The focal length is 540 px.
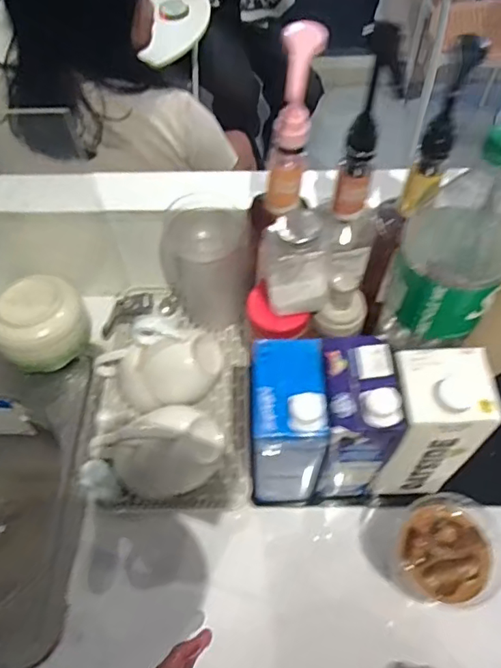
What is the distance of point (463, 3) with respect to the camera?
1.72m

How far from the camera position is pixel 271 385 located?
458mm

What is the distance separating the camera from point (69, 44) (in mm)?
829

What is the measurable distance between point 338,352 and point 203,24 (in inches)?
48.92

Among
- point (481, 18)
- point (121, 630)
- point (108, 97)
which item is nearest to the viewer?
point (121, 630)

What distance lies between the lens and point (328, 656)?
0.52 m

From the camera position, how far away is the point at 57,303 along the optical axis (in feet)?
2.17

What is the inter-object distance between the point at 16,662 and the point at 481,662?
44.9cm

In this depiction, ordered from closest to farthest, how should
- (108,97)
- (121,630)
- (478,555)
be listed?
(478,555)
(121,630)
(108,97)

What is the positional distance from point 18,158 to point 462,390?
816mm

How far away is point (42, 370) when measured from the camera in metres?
0.67

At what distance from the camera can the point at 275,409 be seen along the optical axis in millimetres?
452

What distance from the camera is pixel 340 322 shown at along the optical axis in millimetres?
601

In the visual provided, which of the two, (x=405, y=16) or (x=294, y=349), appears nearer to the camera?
(x=294, y=349)

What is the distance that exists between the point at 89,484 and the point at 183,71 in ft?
4.26

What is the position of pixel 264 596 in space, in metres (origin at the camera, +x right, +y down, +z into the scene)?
(0.014, 0.270, 0.552)

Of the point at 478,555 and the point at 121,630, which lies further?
the point at 121,630

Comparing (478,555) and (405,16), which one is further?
(405,16)

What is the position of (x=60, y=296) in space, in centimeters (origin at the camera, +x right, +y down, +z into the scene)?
(-23.4, -4.6, 66.7)

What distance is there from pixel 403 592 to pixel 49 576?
0.37 metres

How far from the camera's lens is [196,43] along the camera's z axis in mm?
1443

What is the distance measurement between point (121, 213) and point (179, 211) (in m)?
0.08

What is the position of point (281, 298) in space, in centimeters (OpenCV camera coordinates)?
(3.3, -3.7, 56.4)
